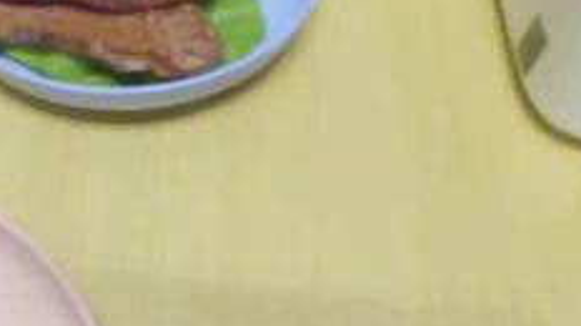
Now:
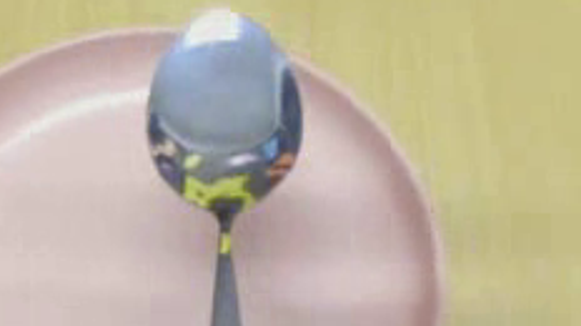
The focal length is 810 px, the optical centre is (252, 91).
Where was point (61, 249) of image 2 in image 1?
out of view
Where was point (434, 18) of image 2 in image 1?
[179, 186]
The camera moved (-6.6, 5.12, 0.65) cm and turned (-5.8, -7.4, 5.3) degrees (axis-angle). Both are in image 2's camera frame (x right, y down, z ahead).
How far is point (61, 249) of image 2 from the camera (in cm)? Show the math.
Same point in image 1: out of view, so can't triangulate
Depth: about 28.8 cm
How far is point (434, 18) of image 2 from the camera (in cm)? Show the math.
Same point in image 1: (179, 186)
Lens distortion: too large to triangulate
Depth: about 36.3 cm
